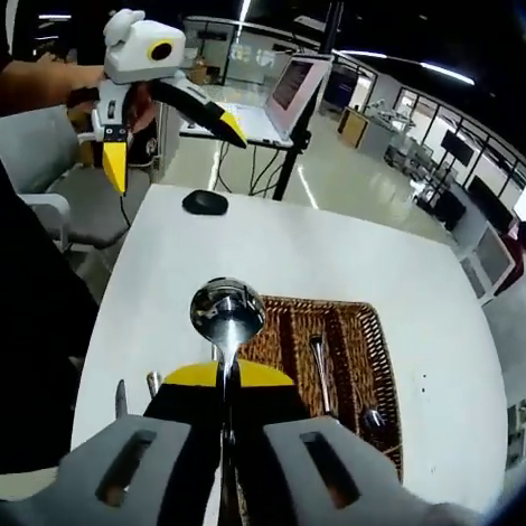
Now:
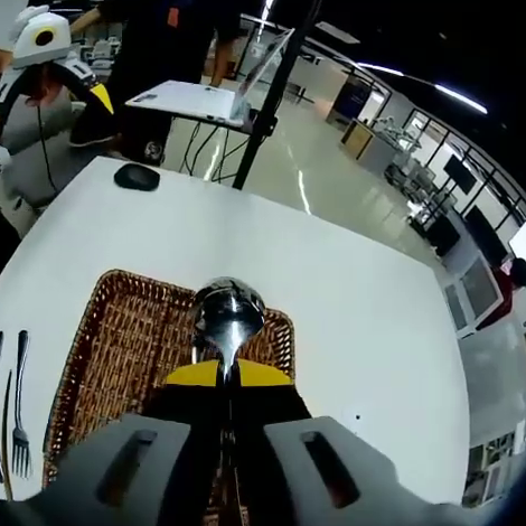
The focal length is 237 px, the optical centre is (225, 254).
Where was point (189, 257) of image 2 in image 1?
[279, 272]
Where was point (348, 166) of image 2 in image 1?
[349, 155]
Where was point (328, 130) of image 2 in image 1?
[322, 121]
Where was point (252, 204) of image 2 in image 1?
[307, 215]
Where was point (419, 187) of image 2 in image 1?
[418, 165]
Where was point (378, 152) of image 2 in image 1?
[375, 137]
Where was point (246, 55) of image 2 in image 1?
[230, 59]
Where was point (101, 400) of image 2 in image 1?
hidden
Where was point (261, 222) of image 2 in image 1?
[319, 231]
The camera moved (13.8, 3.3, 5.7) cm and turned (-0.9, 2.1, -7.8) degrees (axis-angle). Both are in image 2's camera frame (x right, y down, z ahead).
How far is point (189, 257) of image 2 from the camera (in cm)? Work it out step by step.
In image 1: (279, 272)
Lens distortion: small
Without the rotation = (279, 272) rotated by (0.9, -2.1, 7.8) degrees = (267, 275)
Disparity in x = 267 - 189 = 78 px
Pixels from centre = 267 - 225 = 42 px
Depth = (focal length * move right - pixels from centre * move ahead) / disparity = (237 * 13.8 - 42 * 5.7) / 78 = (3270.6 - 239.4) / 78 = 3031.2 / 78 = 38.9 cm
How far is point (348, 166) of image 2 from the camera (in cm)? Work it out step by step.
In image 1: (349, 155)
Lens distortion: too large to triangulate
Depth by eye ≈ 380.5 cm
